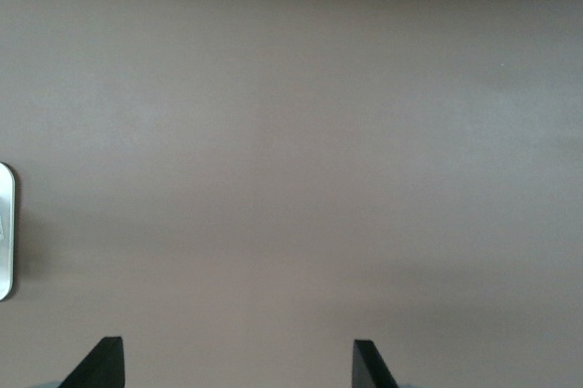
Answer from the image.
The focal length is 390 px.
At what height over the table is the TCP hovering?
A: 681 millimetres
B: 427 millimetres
B
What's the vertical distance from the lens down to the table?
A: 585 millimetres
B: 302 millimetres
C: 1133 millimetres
A
